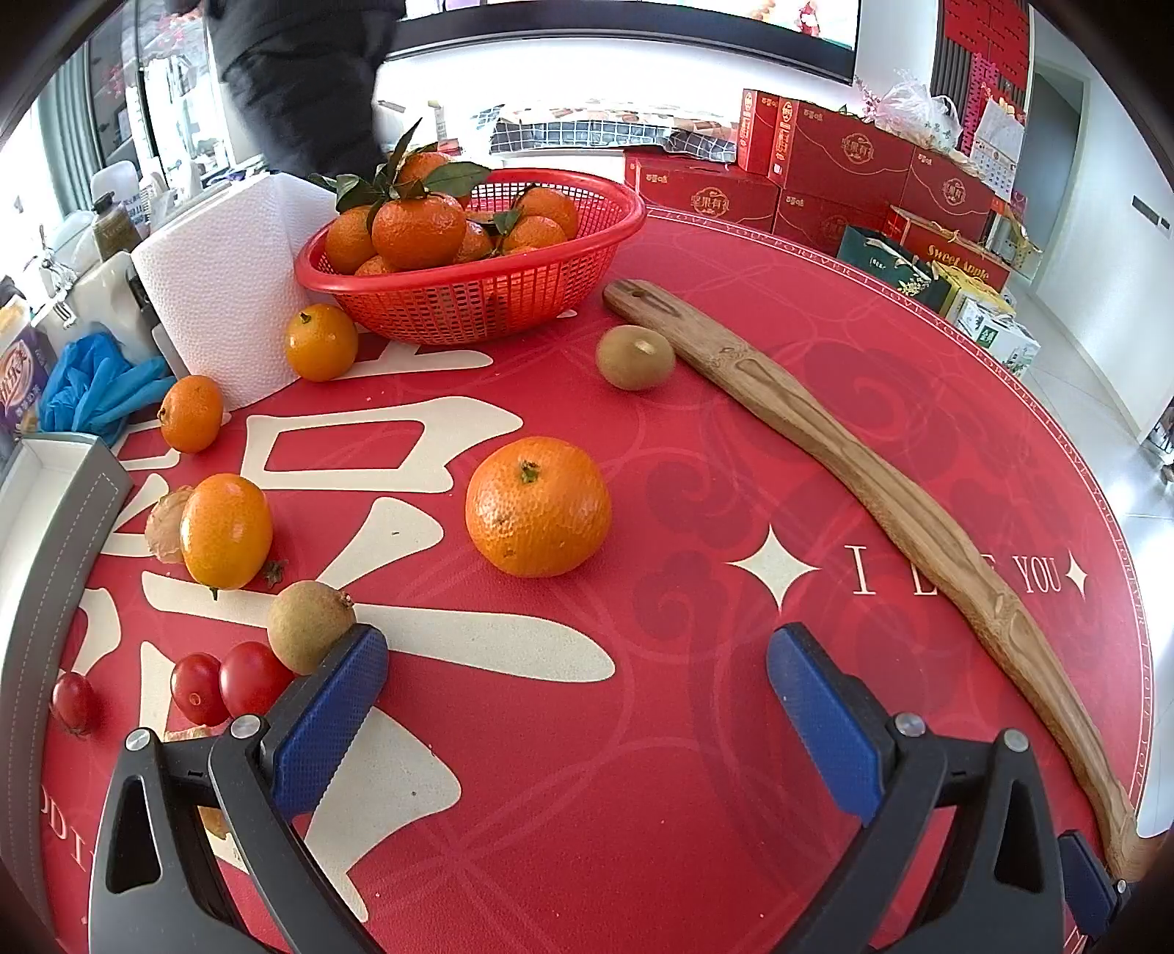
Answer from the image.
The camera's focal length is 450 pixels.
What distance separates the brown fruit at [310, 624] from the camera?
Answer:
9.4 cm.
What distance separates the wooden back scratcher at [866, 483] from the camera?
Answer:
13.6 cm.
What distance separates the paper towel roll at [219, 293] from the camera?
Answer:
13.1 cm.
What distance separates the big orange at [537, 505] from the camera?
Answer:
10.7 cm.
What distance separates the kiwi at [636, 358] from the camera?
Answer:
15.5 cm.
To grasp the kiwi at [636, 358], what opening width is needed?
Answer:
2.9 cm.
